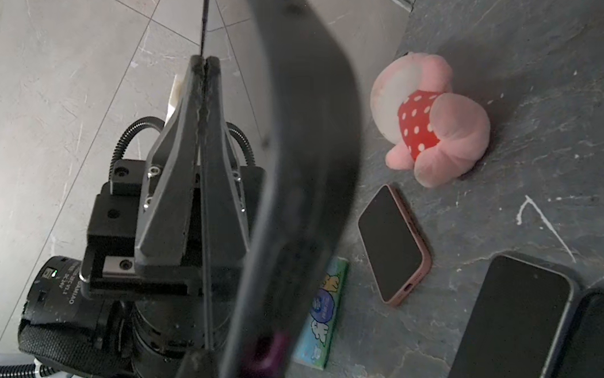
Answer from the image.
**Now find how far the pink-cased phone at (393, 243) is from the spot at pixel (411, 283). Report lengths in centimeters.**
6 cm

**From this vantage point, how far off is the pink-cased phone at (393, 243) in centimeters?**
50 cm

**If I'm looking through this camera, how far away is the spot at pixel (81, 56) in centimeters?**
62 cm

